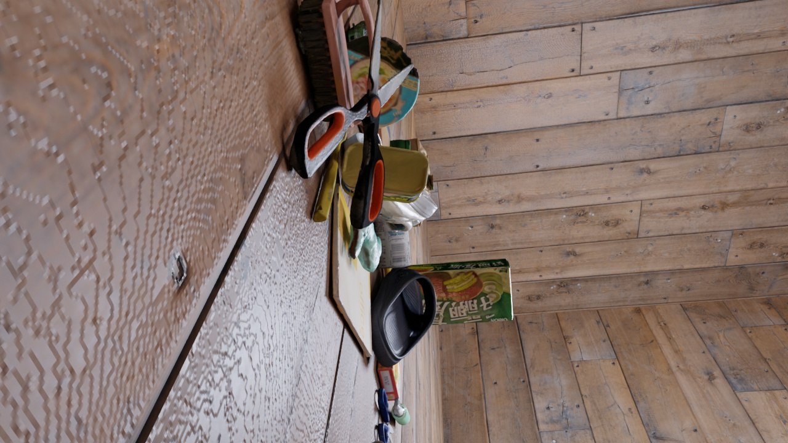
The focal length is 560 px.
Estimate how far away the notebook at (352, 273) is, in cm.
70.2
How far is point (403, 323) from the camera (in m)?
0.85
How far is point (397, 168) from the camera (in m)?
0.64
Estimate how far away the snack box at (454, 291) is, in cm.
113.6
